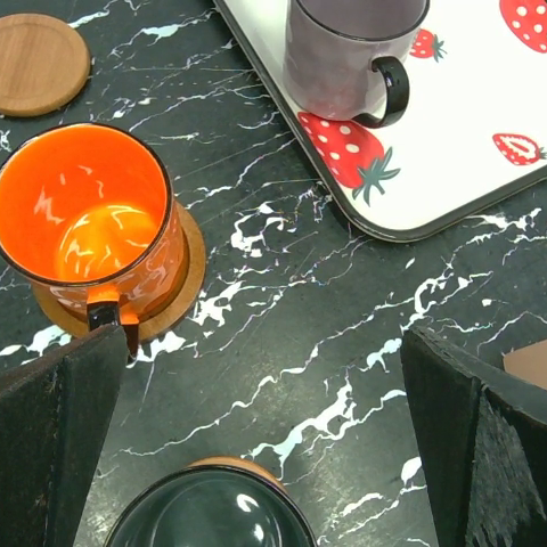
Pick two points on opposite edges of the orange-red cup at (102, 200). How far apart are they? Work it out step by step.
Physical size ≈ 8.7 cm
Edge pixels: (49, 291), (138, 140)
Size in pixels = √((138 - 49)² + (291 - 140)²) = 175 px
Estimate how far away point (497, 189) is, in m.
0.36
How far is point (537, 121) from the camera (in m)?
0.39
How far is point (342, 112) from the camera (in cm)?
35.7
